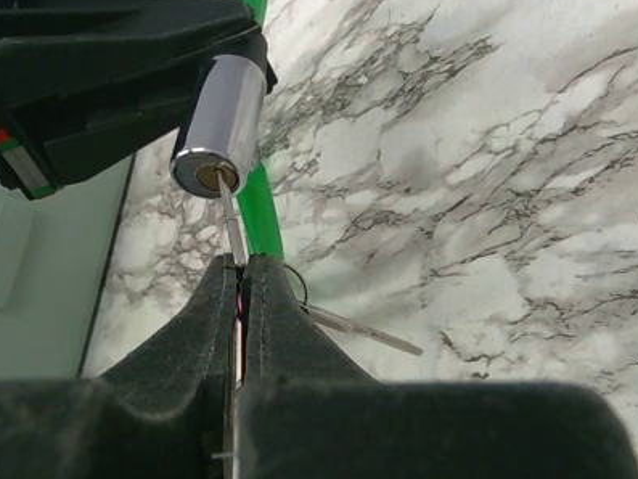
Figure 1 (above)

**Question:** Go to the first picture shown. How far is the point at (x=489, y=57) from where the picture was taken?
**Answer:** About 29.2 cm.

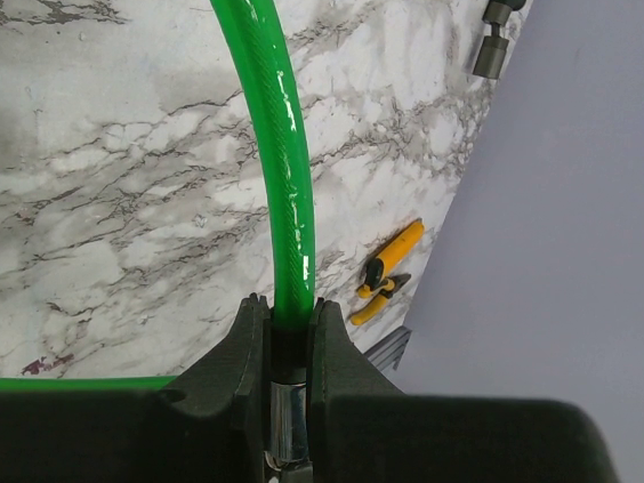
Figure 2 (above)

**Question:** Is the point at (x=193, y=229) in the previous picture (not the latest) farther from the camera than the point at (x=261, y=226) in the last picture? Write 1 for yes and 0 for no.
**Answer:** 1

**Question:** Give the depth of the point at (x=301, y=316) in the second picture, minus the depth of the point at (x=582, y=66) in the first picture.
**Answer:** -13.0 cm.

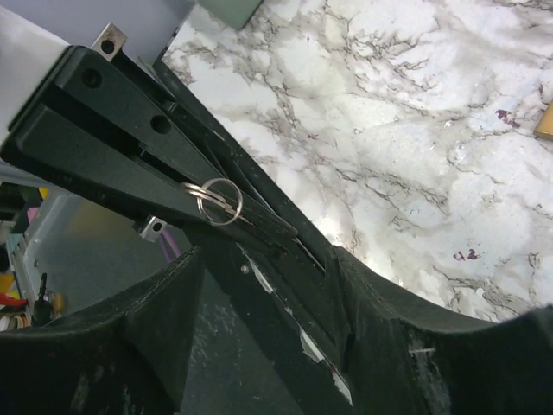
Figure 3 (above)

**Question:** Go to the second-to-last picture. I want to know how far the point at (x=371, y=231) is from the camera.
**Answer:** About 48.8 cm.

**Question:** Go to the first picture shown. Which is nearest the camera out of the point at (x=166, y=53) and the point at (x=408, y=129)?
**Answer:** The point at (x=166, y=53).

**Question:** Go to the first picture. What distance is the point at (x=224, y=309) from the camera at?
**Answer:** About 10.9 cm.

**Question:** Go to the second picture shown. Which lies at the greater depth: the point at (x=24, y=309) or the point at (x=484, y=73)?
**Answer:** The point at (x=484, y=73).

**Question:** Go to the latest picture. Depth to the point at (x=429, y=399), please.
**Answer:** About 5.6 cm.

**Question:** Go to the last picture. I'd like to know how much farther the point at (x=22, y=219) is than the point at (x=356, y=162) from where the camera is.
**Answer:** About 189.7 cm.

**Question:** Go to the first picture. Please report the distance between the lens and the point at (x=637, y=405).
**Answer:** About 19.9 cm.

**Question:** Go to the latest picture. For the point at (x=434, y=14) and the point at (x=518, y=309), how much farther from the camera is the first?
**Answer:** About 7.5 cm.

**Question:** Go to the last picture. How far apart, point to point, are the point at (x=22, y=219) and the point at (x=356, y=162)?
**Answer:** About 264.8 cm.

